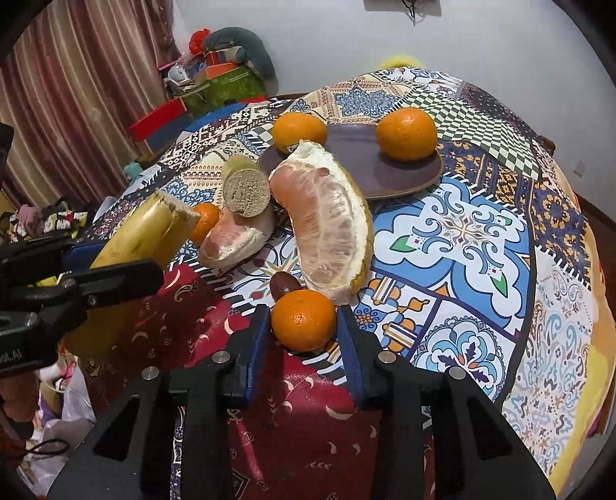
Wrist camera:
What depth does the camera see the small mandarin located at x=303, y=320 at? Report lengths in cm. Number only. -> 10.9
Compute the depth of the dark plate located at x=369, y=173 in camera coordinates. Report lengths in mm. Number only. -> 218
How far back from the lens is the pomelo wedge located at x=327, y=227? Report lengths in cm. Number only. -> 13.8
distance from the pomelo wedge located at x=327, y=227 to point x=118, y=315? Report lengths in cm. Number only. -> 12.8
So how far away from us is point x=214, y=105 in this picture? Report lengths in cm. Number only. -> 123.9
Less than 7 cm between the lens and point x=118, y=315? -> No
